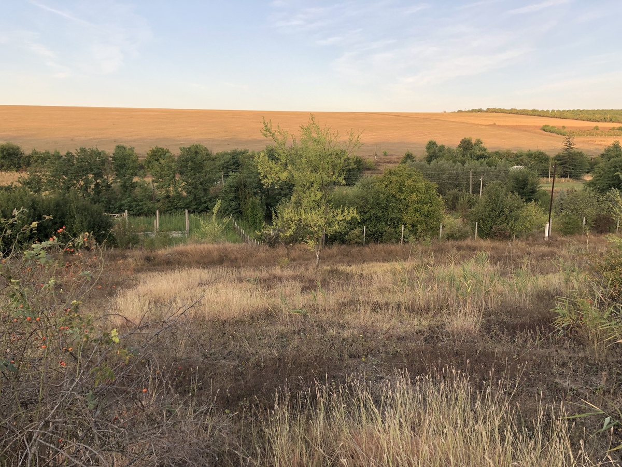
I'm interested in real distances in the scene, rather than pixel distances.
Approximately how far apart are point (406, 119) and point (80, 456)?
83472mm

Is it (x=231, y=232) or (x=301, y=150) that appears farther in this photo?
(x=231, y=232)

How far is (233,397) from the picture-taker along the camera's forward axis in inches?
144

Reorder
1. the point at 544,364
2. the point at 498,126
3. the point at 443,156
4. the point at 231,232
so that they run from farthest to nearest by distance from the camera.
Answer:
the point at 498,126 > the point at 443,156 > the point at 231,232 > the point at 544,364

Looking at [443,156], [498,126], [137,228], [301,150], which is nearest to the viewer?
[301,150]

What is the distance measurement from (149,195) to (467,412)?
94.6 feet

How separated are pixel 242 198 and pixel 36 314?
89.3 feet

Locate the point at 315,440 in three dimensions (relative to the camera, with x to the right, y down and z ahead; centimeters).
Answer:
(4, 155, 281)

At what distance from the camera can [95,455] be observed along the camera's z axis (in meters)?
2.19

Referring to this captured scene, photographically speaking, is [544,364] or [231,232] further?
[231,232]

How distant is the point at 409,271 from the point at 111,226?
1568cm

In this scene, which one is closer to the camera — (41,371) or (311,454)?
(41,371)

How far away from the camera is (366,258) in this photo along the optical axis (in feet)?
55.4

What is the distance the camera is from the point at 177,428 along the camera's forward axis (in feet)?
9.64

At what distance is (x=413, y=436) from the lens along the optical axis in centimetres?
268

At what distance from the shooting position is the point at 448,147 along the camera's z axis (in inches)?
2283

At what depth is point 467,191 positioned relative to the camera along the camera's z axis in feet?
140

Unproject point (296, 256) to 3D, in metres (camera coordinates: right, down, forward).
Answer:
(-0.68, 1.07, 17.34)

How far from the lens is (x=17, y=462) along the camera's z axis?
219 centimetres

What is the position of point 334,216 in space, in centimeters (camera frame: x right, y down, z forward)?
(78, -58, 1261)

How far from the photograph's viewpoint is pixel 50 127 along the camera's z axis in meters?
54.5

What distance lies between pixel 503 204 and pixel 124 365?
74.3 feet

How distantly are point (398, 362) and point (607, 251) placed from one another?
13.2 ft
